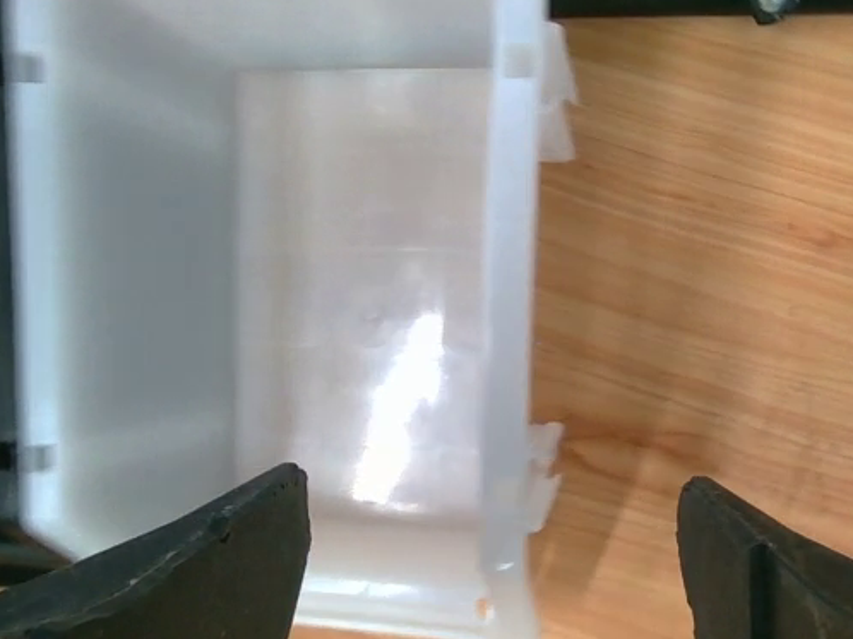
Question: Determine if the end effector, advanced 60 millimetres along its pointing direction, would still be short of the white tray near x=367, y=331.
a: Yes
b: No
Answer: a: Yes

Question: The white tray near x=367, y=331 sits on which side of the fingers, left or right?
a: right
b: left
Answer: b: left

